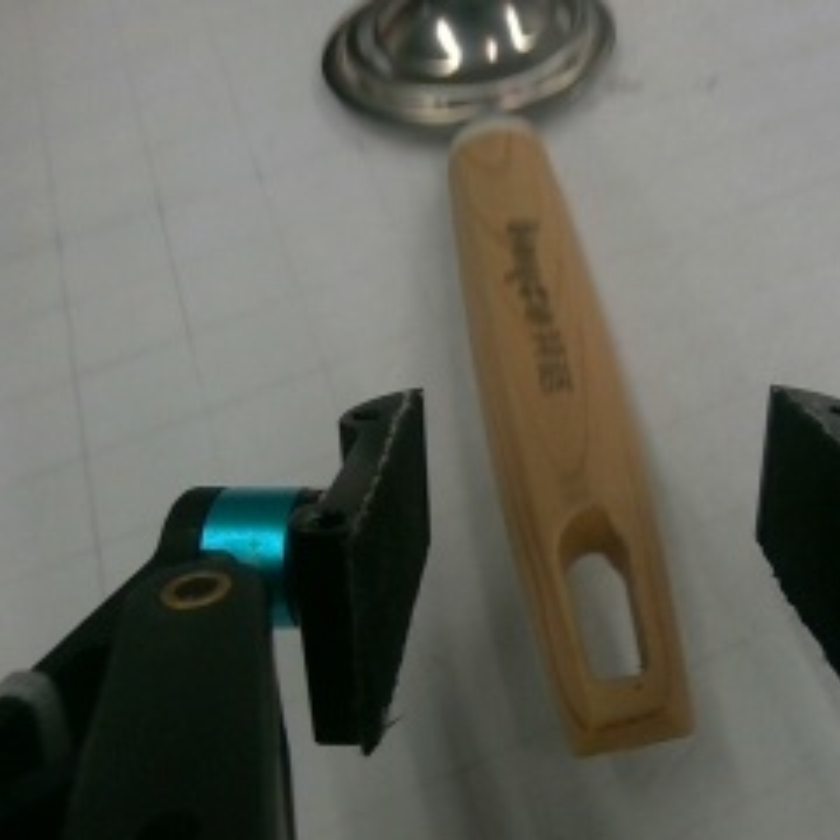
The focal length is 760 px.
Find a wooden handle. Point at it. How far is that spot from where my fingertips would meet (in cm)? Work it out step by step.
Where the fingertips would meet: pixel (576, 477), depth: about 11.2 cm
Wooden handle: pixel (561, 428), depth: about 11.4 cm
Forward = object depth - fingertip depth = 11.4 - 11.2 = 0.2 cm
Right of the fingertips: about -0.2 cm
Down from the fingertips: about -0.7 cm
Distance = sqrt(forward^2 + right^2 + down^2) = sqrt(0.2^2 + (-0.2)^2 + (-0.7)^2) = 0.8 cm
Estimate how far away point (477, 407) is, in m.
0.14
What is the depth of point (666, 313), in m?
0.15
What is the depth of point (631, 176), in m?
0.16
